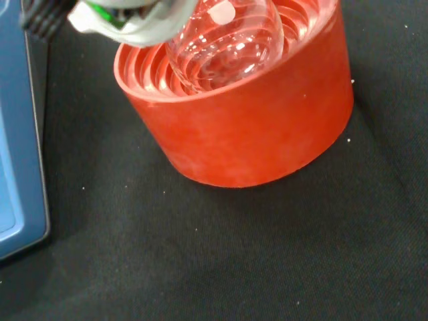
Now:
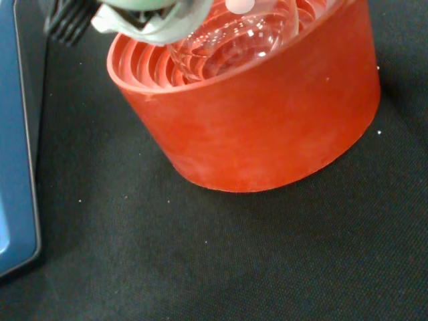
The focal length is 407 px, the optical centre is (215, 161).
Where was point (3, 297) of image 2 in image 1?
[14, 272]
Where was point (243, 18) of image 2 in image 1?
[235, 33]
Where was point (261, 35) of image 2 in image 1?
[251, 47]
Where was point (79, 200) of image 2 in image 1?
[83, 188]
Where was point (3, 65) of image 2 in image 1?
[13, 60]
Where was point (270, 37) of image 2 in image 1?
[259, 49]
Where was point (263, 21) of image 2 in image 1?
[253, 35]
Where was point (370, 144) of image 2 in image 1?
[340, 150]
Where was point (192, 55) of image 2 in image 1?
[190, 64]
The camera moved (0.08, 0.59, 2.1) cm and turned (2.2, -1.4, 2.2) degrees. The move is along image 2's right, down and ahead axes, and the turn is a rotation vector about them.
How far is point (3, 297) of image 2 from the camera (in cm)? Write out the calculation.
Same point in image 1: (14, 272)
Lens distortion: small
Without the rotation = (14, 272) rotated by (-2.2, 1.4, -2.2) degrees = (29, 295)
Disparity in x = 29 - 3 = 26 px
Pixels from centre = 29 - 215 = -186 px
Depth = (focal length × move right - pixels from centre × move ahead) / disparity = (407 × 0.08 - (-186) × 2.1) / 26 = (32.56 - (-390.6)) / 26 = 423.16 / 26 = 16.3 cm
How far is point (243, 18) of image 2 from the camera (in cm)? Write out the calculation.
Same point in image 1: (235, 33)
Lens distortion: small
Without the rotation = (235, 33) rotated by (-2.2, 1.4, -2.2) degrees = (240, 49)
Disparity in y = 49 - 18 = 31 px
Pixels from centre = 49 - 161 = -112 px
Depth = (focal length × move down - pixels from centre × move ahead) / disparity = (407 × 0.59 - (-112) × 2.1) / 31 = (240.13 - (-235.2)) / 31 = 475.33 / 31 = 15.3 cm
